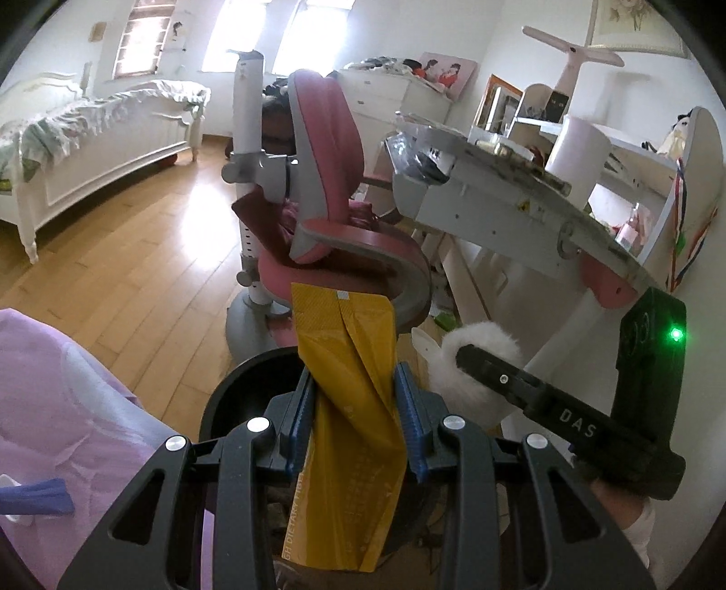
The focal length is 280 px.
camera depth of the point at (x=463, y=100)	172.2 cm
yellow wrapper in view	True
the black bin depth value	30.0 cm
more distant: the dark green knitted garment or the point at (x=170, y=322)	Not in view
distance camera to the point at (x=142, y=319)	78.9 cm
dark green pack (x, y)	No dark green pack in view
